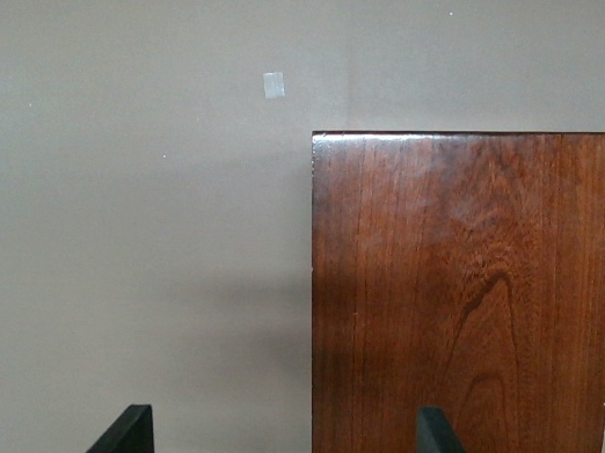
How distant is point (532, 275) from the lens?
36.4 cm

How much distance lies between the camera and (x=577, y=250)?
0.359m

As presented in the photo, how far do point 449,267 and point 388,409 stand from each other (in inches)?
5.37

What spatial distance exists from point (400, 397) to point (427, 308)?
84 mm

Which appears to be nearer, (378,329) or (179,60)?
(378,329)

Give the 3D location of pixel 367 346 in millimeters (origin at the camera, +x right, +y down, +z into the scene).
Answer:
(56, 103, 379)

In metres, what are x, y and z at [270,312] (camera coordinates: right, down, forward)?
(-0.042, 0.115, 0.596)

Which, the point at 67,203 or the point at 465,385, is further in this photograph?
the point at 67,203

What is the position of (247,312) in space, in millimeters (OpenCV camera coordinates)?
(-73, 115, 598)

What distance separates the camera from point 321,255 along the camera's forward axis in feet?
1.224

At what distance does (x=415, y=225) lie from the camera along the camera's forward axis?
0.365 metres

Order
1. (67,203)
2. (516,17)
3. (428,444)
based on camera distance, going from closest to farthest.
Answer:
(428,444)
(516,17)
(67,203)

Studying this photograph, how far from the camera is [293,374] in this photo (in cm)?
60.3

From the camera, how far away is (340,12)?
1.803 ft

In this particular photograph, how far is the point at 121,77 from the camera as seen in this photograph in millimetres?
574

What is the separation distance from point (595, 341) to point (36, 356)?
675mm

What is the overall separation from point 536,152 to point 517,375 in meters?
0.189

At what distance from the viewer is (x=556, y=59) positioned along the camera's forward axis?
53.9 cm

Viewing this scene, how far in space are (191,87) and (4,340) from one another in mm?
436

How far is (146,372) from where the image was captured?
616mm

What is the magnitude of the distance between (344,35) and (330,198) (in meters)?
0.280

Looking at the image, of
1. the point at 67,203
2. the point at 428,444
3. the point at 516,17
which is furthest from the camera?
the point at 67,203
